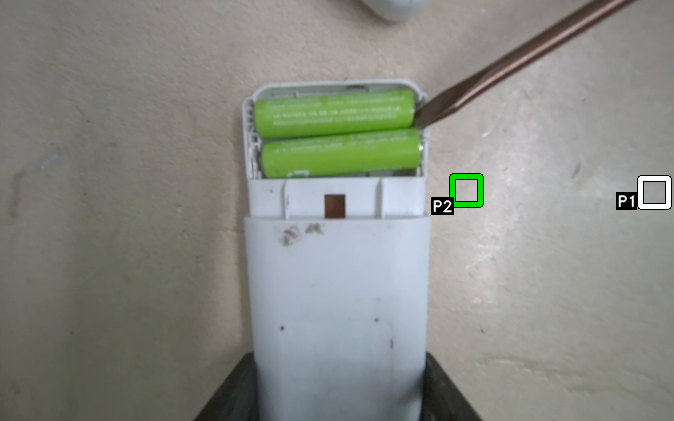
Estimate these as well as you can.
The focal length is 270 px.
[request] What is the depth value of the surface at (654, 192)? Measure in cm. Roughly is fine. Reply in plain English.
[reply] The depth of the surface at (654, 192) is 8 cm.
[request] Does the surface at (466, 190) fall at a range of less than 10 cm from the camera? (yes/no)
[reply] Yes
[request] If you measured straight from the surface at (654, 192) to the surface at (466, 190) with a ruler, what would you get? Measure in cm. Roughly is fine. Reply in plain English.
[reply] The 3D distance between the surface at (654, 192) and the surface at (466, 190) comes to 6 cm.
